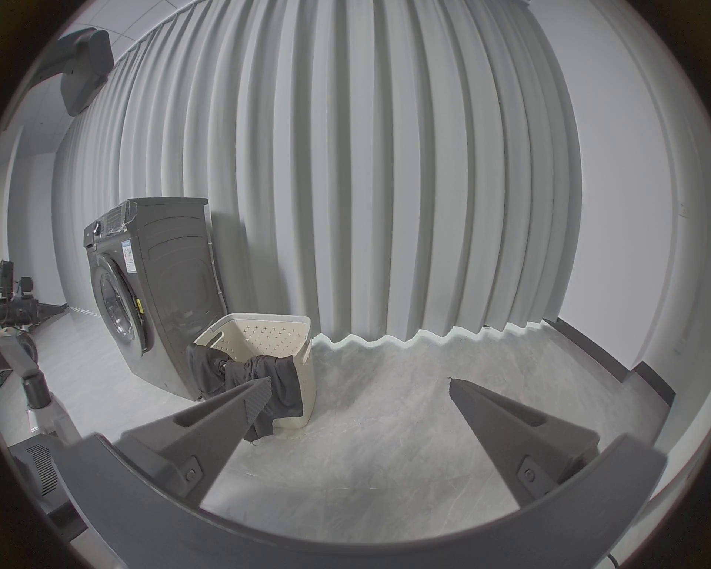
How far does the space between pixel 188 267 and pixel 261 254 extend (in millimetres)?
364

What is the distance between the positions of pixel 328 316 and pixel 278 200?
65.5cm

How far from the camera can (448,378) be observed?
2.597 feet

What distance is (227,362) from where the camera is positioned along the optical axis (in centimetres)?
47.0

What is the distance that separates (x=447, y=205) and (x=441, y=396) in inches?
34.77

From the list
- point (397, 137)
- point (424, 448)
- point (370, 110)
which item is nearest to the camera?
point (424, 448)

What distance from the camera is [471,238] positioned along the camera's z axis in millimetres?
922

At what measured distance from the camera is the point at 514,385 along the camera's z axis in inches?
26.54

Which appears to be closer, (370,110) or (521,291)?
(370,110)

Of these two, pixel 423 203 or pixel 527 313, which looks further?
pixel 527 313

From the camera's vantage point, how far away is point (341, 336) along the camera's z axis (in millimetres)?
1076

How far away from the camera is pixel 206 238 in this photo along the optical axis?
29.15 inches

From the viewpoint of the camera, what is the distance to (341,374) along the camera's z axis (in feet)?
2.811

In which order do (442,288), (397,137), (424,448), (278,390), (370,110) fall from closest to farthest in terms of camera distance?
(278,390), (424,448), (370,110), (397,137), (442,288)

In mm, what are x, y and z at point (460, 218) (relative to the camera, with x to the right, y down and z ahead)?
(509, -324, 844)

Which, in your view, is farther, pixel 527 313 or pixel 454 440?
pixel 527 313

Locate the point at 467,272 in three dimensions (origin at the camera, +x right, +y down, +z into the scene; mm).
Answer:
(625, -69, 991)

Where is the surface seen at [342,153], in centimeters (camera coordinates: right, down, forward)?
(-6.2, -60.0, 78.4)

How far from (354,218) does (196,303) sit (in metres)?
0.823

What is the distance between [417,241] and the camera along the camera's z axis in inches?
34.20

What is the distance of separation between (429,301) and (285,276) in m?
0.813

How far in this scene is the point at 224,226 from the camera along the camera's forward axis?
0.869 meters

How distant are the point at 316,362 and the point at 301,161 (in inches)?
38.88
